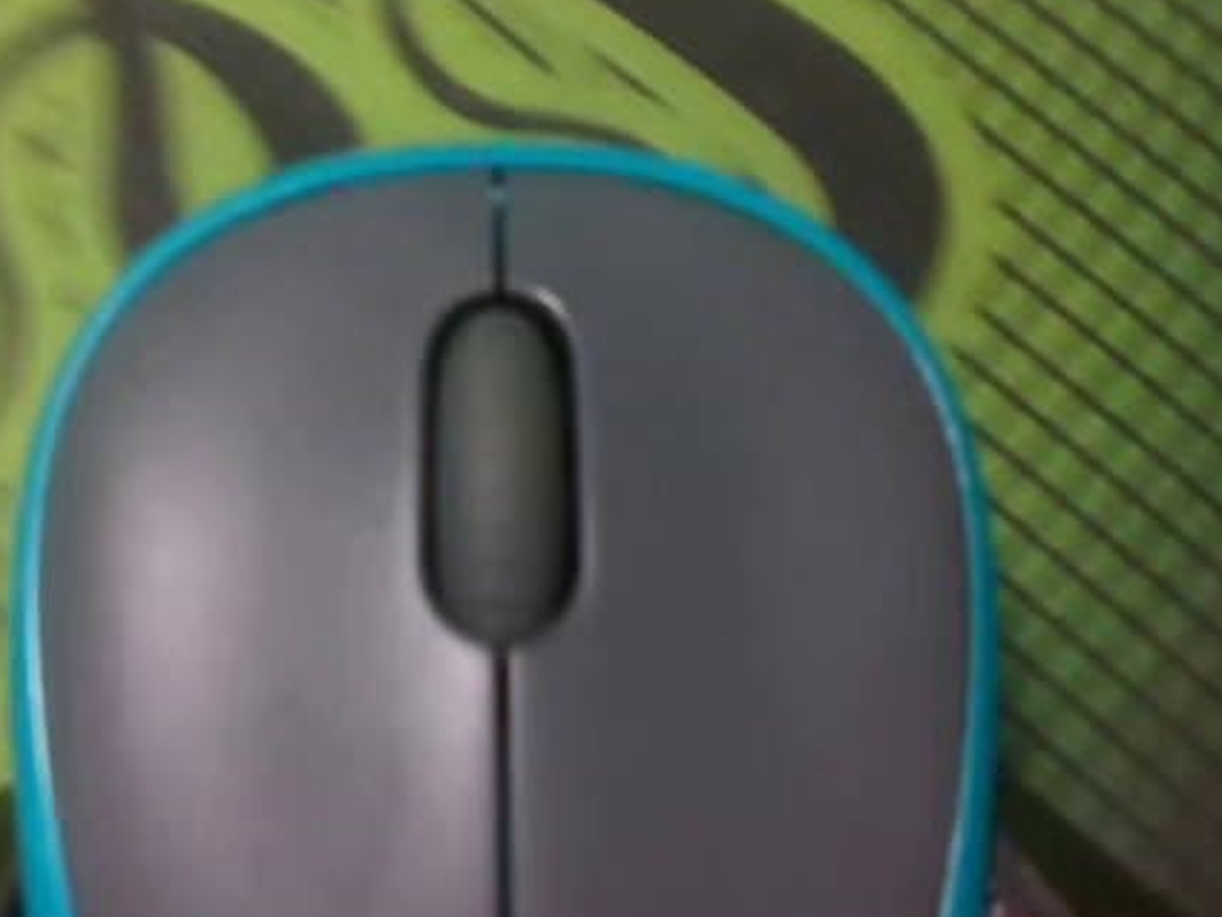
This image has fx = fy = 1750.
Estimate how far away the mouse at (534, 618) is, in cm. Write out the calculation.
Physical size ~ 5.8 cm
Edge pixels: (15, 618), (990, 618)
Size in pixels = 990 - 15 = 975 px
Distance from the camera = focal length * physical size / size in pixels = 1750 * 5.8 / 975 = 10.4 cm
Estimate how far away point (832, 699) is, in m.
0.102
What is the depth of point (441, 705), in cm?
9.8
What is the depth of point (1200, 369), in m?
0.135
